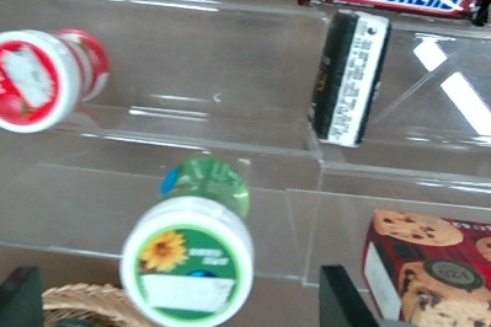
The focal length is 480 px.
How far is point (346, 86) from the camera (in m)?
0.269
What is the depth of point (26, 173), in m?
0.313
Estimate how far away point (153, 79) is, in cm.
41.7
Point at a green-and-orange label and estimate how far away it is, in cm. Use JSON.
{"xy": [188, 260], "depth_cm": 19.6}
